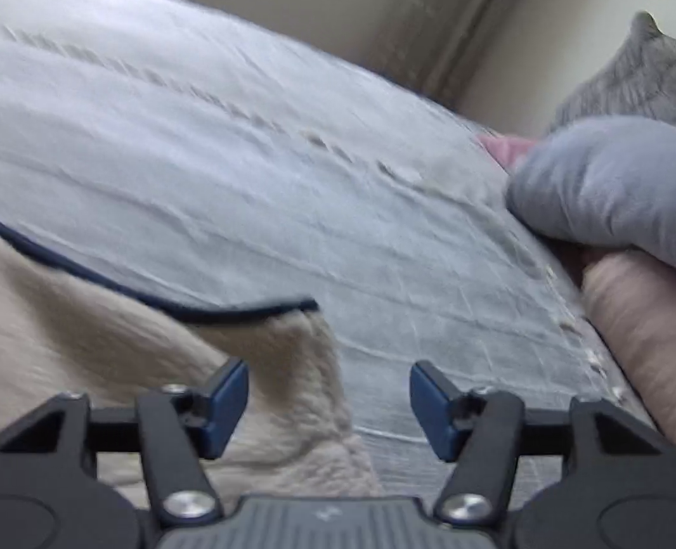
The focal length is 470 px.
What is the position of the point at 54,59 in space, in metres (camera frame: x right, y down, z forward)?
(-0.313, -0.236, 0.412)

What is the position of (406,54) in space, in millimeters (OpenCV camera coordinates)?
(303, -962, 1894)

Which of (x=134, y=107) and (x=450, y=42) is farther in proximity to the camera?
(x=450, y=42)

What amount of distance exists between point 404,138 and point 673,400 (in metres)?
0.579

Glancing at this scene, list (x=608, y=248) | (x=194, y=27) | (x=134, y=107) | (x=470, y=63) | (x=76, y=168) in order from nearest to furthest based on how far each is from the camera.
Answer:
(x=76, y=168) < (x=134, y=107) < (x=608, y=248) < (x=194, y=27) < (x=470, y=63)

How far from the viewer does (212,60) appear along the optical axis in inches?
25.35

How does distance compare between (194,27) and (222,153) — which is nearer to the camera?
(222,153)

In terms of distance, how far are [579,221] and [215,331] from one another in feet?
1.856

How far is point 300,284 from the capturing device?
319 mm

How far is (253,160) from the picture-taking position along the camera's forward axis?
1.429 ft

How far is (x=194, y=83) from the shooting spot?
0.530 meters

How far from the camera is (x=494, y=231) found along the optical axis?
1.871 ft

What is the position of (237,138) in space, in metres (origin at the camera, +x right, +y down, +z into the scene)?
(-0.102, -0.137, 0.457)

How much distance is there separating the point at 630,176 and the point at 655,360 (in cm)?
22.9

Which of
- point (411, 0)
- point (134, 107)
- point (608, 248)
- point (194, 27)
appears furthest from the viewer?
point (411, 0)

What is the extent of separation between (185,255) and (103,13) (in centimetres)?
62.4

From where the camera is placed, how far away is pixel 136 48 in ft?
1.795

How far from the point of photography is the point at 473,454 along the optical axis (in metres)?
0.071

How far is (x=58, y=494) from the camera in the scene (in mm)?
53

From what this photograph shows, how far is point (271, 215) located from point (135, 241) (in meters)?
0.127

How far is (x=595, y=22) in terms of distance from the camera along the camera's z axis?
138.5 cm

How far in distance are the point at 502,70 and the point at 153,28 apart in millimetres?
1685

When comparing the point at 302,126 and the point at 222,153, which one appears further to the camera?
the point at 302,126
